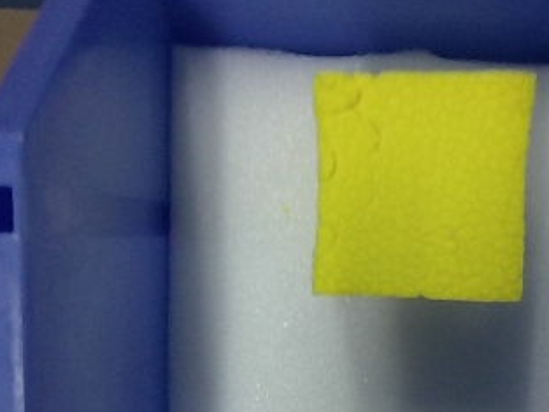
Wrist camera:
**Question:** With the gripper camera view in mind, would the yellow block near [421, 148] be wider than 3.8 inches?
**Answer:** No

**Question:** Right or left? Which way must the yellow block near [421, 148] be moved for it to appear horizontally centred in the photo?
**Answer:** Left

